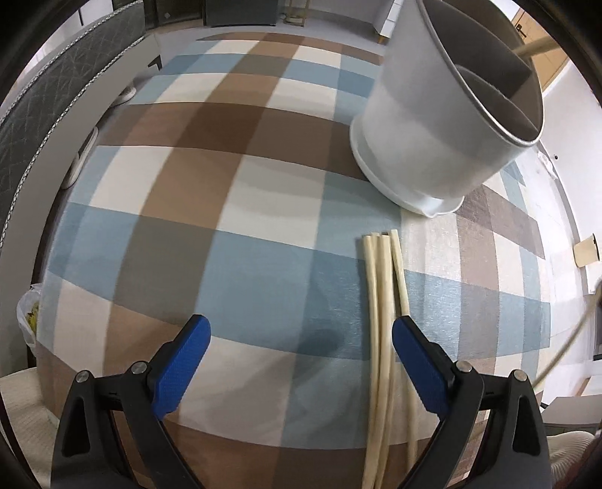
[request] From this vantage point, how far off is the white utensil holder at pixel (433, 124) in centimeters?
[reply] 9.0 centimetres
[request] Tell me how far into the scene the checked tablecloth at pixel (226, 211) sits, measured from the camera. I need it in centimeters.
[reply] 14.3 centimetres
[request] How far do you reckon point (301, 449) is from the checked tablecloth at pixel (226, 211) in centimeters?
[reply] 16.0 centimetres
